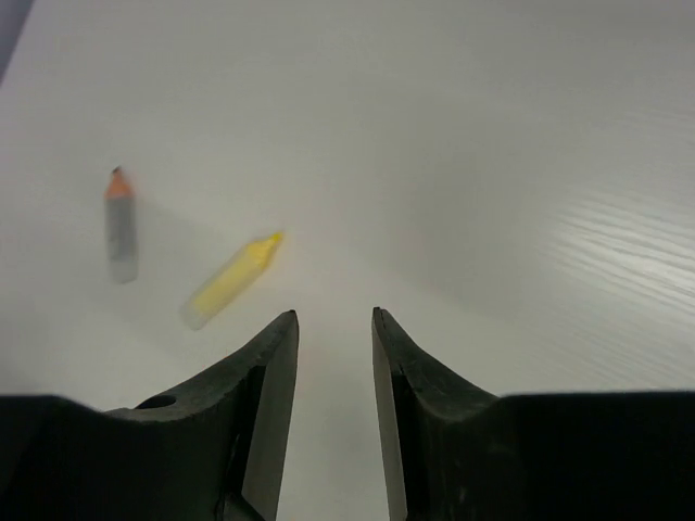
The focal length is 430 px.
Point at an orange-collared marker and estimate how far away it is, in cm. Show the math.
Pixel: (119, 195)
Edge pixels: (118, 167), (123, 282)
Size in the image = sqrt((123 - 118)**2 + (282 - 167)**2) = 115 px
True size ~ 10.4 cm
Depth = focal length * true size / size in the image = 430 * 10.4 / 115 = 38.9 cm
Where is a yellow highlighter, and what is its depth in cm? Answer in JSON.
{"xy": [252, 259], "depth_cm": 31.1}
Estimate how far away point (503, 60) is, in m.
0.270
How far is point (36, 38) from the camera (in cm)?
45.4
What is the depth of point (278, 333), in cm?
11.9
